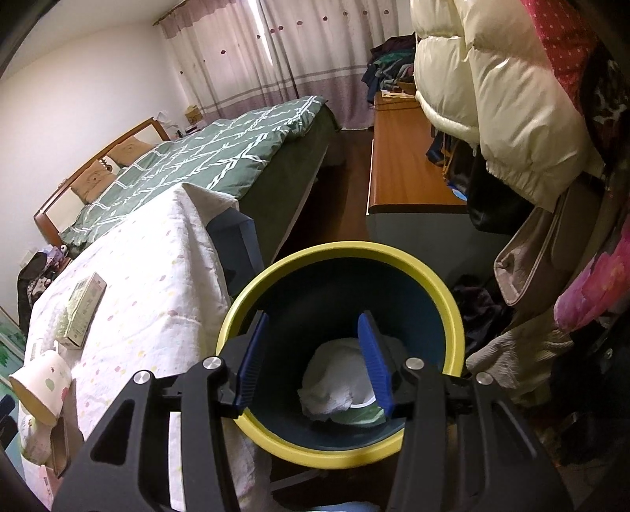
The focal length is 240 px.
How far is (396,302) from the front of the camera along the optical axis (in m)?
0.28

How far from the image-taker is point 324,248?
288mm

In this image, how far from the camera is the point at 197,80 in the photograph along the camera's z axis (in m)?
2.36

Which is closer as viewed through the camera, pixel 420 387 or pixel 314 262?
pixel 420 387

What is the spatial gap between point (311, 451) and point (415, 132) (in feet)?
3.35

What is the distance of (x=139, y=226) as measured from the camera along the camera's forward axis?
13.81 inches

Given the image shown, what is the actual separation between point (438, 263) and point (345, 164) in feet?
5.64

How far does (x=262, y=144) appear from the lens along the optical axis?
1012 millimetres

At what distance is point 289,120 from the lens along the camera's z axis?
126.6 centimetres

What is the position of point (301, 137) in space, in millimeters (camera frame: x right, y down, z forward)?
(-68, -698, 1285)

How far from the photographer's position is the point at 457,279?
0.62 metres

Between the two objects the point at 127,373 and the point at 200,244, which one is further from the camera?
the point at 200,244

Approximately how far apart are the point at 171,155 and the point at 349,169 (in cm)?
160.4

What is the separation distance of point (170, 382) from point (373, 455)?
148 millimetres

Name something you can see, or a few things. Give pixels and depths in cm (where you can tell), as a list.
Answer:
- green box (83, 311)
- wooden cabinet (406, 169): 61.8 cm
- yellow-rimmed bin (453, 311): 19.1 cm
- white crumpled tissue (339, 378): 33.6 cm

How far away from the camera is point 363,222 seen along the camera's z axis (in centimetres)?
147.3

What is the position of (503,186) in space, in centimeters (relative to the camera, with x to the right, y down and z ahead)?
(26.0, -9.8, 24.3)

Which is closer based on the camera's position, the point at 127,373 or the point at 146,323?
the point at 127,373
